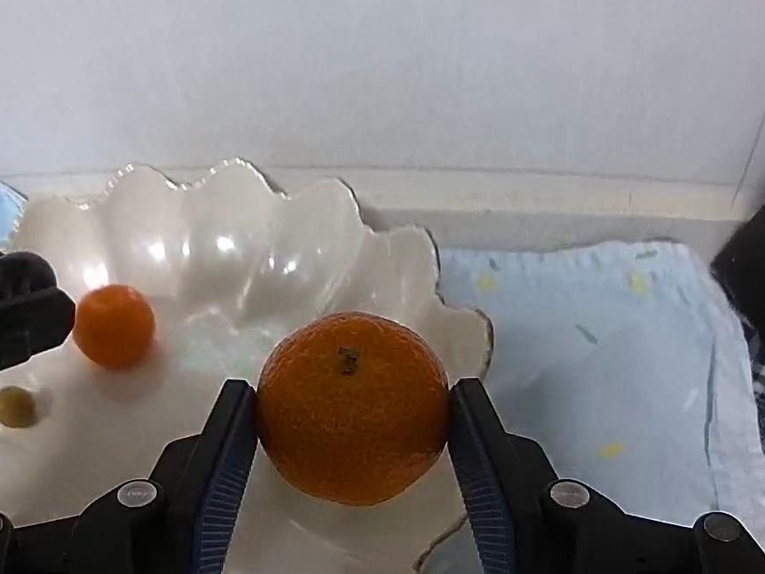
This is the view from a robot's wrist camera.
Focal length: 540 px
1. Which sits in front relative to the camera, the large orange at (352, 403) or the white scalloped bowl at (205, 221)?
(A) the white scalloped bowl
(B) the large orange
(B) the large orange
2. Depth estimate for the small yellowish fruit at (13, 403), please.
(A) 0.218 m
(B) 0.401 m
(A) 0.218 m
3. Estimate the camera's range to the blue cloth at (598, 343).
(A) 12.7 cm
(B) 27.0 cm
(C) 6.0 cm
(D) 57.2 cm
(B) 27.0 cm
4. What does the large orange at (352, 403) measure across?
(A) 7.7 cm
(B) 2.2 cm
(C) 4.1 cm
(C) 4.1 cm
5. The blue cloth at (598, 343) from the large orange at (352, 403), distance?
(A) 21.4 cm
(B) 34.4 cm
(A) 21.4 cm
